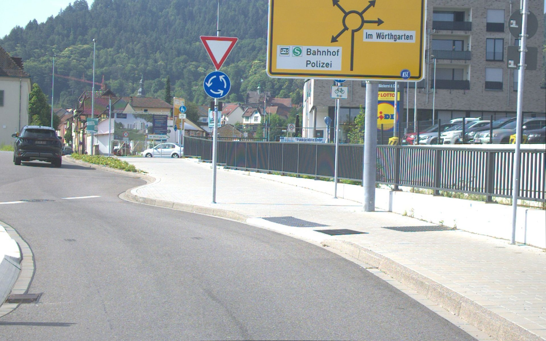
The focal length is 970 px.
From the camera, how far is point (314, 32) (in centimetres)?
1933

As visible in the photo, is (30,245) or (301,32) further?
(301,32)

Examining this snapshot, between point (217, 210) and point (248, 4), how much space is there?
4.16 m

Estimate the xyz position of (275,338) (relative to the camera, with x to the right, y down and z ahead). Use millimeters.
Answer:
(34, 1314, 7522)

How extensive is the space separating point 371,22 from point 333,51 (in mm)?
947

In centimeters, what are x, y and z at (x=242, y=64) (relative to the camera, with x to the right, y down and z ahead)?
(-56, -203, 1934)

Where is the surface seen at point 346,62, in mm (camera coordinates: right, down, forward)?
(1494, -2060, 19274)

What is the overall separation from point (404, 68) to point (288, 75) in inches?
90.4

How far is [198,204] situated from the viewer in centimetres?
2052

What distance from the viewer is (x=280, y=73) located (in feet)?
70.5

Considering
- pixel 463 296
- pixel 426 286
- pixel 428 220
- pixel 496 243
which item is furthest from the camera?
pixel 428 220

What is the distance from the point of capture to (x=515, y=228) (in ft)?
45.2

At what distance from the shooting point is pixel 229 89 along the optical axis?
69.3 ft

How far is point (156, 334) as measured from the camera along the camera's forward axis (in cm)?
770

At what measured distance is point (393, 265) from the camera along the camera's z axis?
11.0 meters

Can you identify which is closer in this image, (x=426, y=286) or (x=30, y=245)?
(x=426, y=286)

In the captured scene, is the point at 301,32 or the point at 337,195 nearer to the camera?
the point at 301,32

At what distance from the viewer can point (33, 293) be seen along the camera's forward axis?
9620 mm

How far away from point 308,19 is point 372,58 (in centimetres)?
148

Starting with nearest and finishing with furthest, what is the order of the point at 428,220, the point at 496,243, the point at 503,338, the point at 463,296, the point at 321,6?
the point at 503,338 < the point at 463,296 < the point at 496,243 < the point at 428,220 < the point at 321,6

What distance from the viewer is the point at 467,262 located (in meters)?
11.1

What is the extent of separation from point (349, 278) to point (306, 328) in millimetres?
2900

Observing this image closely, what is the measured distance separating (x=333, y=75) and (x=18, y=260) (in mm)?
9293
